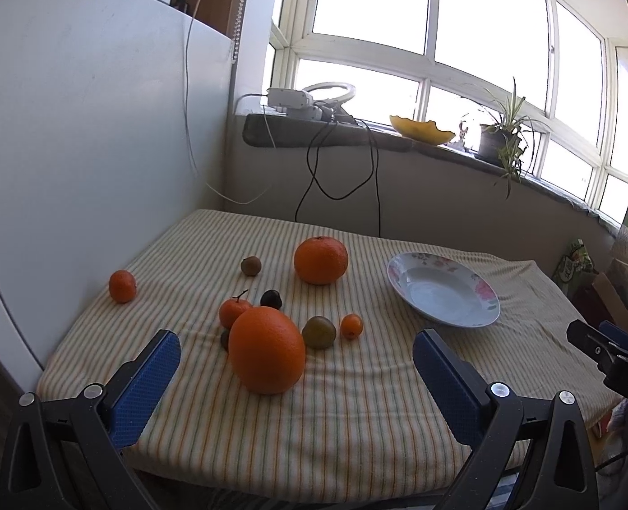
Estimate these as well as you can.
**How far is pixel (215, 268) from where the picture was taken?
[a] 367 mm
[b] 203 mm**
a

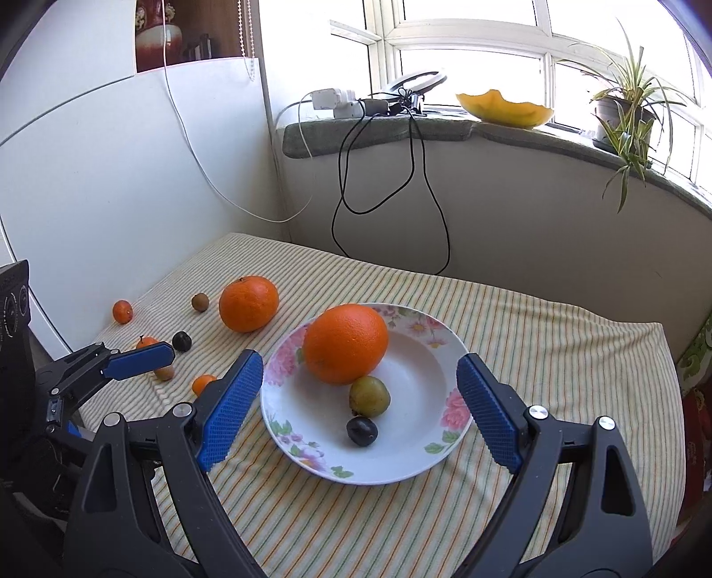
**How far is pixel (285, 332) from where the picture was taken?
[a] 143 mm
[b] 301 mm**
b

